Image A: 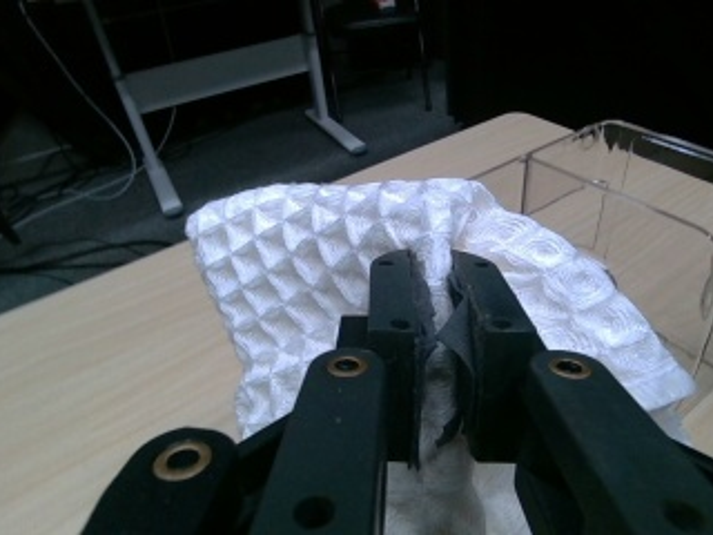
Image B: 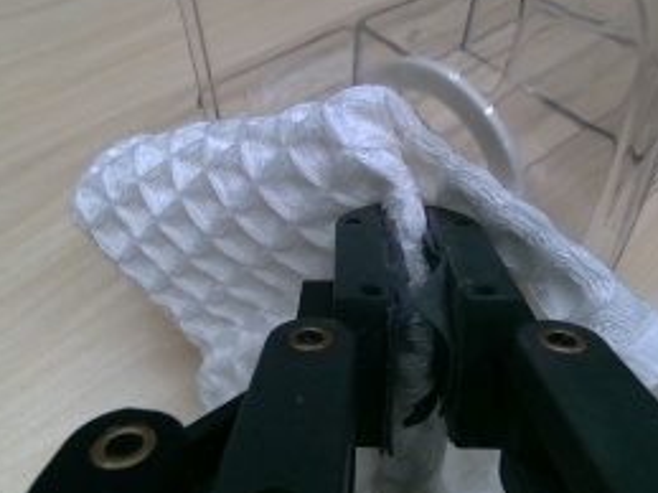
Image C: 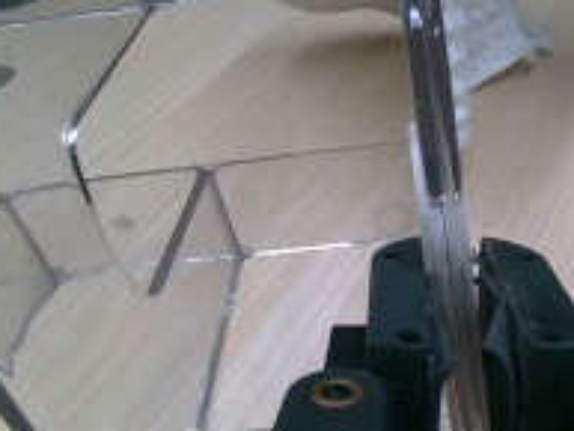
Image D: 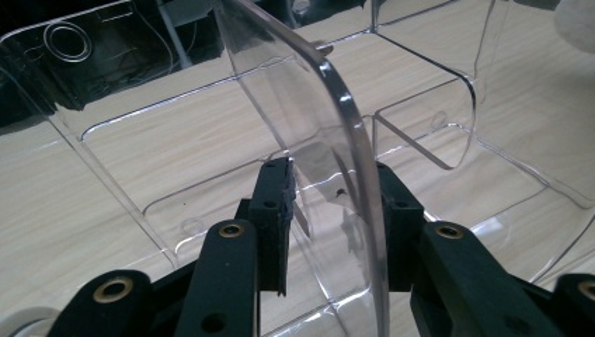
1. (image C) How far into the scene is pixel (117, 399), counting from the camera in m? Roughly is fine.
About 0.2 meters
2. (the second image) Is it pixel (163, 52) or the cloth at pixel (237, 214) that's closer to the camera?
The cloth at pixel (237, 214)
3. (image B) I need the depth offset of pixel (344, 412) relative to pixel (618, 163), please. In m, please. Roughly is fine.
About -0.2 meters
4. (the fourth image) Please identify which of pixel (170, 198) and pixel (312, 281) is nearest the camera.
Pixel (312, 281)
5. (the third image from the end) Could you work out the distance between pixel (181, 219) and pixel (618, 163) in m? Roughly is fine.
About 0.2 meters
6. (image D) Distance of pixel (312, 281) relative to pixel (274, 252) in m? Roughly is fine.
About 0.1 meters
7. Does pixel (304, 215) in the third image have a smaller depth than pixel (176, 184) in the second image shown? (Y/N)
N
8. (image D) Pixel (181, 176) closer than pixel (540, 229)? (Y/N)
N
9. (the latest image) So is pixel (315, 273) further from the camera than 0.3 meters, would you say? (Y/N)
N
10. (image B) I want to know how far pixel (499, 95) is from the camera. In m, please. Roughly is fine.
About 0.3 meters
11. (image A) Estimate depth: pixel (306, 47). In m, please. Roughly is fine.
About 2.0 meters
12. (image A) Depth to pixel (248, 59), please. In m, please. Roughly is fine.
About 2.0 meters
